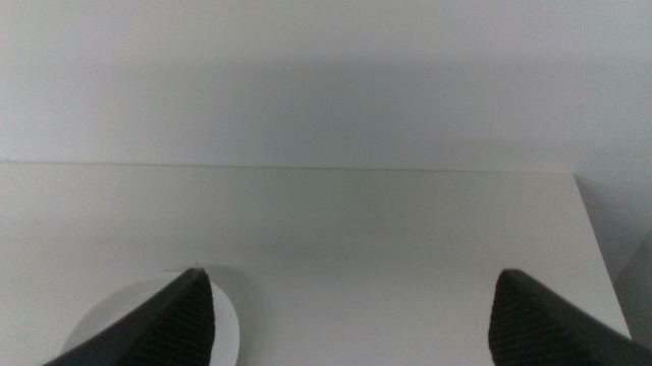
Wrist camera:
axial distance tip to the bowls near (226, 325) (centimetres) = 31.8
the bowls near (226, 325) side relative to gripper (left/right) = left
